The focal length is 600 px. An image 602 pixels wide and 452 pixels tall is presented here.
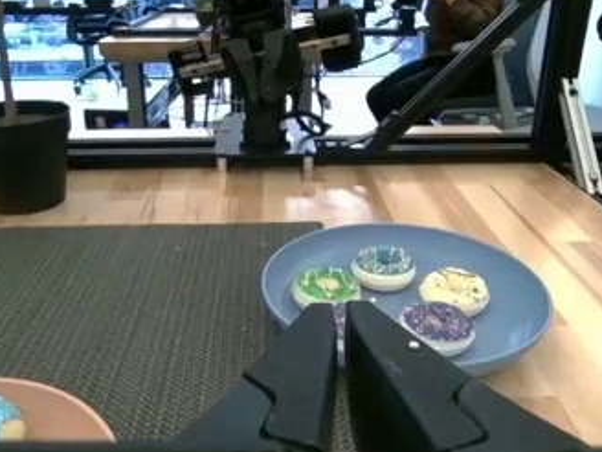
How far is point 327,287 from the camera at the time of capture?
41.1cm

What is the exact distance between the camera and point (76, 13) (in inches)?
129.14

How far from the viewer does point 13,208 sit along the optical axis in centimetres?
56.2

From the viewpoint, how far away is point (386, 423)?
0.249ft

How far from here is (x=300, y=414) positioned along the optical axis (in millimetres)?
65

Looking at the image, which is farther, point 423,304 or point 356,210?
point 356,210

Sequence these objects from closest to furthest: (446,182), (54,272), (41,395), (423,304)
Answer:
(41,395) < (423,304) < (54,272) < (446,182)

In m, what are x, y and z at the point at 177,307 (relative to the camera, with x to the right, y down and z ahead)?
(-0.087, 0.058, 0.417)

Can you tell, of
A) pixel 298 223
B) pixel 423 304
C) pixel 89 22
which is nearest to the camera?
pixel 423 304

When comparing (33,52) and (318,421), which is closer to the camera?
(318,421)

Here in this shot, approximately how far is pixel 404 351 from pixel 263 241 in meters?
0.44

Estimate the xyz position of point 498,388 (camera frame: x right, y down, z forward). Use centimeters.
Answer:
(11.4, 9.4, 34.5)

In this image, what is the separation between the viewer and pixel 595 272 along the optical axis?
475mm

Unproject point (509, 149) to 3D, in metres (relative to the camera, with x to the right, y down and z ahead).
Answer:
(0.250, -0.091, 0.718)

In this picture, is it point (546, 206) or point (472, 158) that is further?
point (472, 158)

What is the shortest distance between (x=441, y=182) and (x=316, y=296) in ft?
1.01

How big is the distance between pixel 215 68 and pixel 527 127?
0.43 metres

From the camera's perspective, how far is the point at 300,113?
0.68 m

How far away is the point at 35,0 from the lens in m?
3.29

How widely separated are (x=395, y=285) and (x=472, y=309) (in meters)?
0.06

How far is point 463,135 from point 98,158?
1.458 feet

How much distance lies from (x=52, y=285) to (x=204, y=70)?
258 millimetres

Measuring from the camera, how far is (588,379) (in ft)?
1.16
